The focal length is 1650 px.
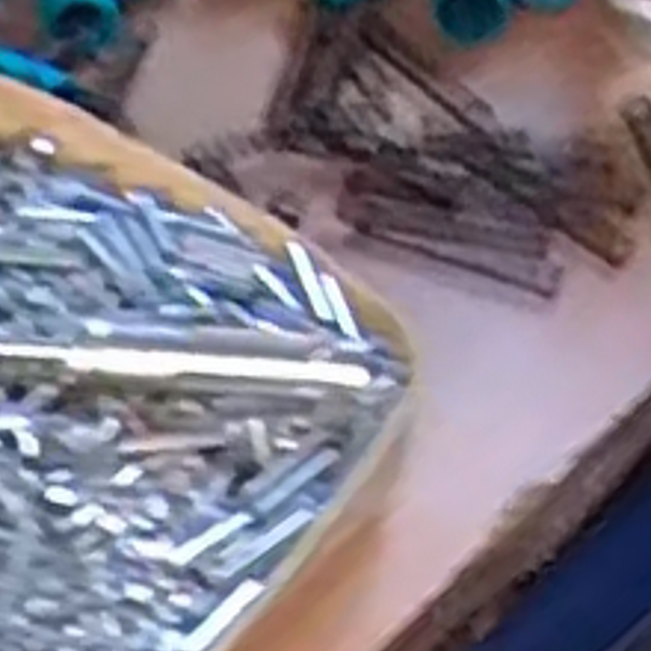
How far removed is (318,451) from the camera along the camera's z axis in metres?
0.433

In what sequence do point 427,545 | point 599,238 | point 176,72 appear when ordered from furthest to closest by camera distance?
point 176,72 > point 599,238 > point 427,545

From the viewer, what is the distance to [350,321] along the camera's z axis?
46.0 cm

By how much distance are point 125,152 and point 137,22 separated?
171mm

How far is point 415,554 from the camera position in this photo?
1.509ft

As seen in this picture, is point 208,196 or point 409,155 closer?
point 208,196

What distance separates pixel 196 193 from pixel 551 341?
0.397 ft

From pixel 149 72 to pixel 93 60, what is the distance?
0.023 meters

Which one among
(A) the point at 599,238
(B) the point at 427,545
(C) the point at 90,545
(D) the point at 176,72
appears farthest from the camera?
(D) the point at 176,72

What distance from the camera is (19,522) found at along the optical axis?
0.409 meters

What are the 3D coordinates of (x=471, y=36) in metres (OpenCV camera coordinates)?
(0.058, -0.114, 0.648)

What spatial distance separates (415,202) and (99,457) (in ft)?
0.625

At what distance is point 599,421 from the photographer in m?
0.497

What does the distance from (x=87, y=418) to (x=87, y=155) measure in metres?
0.121

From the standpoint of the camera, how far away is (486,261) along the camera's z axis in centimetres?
55.2

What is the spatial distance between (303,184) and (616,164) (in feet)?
0.378

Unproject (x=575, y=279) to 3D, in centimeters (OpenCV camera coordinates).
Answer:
(8.3, -1.5, 54.6)

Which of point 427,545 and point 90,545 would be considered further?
point 427,545

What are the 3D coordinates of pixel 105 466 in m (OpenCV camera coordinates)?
(-0.055, 0.035, 0.424)

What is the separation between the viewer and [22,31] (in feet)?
2.250

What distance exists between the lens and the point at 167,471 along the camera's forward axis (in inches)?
16.75

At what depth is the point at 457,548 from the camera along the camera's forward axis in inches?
18.23

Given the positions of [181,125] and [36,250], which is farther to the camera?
[181,125]
